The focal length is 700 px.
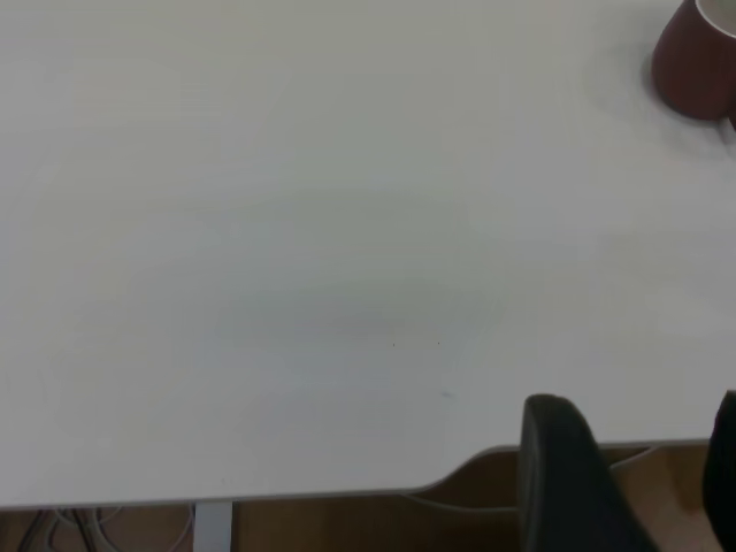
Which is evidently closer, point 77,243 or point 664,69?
point 77,243

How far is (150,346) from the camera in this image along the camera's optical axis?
19.36 inches

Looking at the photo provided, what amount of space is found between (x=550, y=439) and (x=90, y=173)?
517 mm

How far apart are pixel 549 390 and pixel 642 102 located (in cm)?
26.8

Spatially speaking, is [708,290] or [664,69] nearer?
[708,290]

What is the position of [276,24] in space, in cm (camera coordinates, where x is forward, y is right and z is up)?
(61.3, -8.6, 22.5)

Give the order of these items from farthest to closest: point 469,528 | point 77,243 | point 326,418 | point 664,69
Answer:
point 469,528, point 664,69, point 77,243, point 326,418

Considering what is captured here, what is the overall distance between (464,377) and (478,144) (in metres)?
0.20

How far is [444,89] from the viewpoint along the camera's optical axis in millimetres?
592

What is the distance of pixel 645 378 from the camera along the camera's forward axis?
1.622 feet

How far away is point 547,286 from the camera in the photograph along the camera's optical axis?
52.1cm

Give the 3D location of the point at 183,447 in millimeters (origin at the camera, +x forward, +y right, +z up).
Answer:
(465, -126, -107)

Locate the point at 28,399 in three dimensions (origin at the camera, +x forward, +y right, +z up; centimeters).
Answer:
(47.4, -23.1, -7.7)

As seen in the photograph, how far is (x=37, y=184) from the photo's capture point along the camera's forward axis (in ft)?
1.77

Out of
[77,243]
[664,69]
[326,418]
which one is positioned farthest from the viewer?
[664,69]

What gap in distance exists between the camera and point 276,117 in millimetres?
574

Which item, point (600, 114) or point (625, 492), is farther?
point (625, 492)

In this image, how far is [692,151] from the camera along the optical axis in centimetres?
57.4

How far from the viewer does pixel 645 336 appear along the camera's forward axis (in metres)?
0.51

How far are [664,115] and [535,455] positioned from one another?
55.5cm

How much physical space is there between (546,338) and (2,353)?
0.38 m

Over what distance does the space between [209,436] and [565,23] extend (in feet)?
1.50

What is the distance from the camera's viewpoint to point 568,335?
0.51 meters
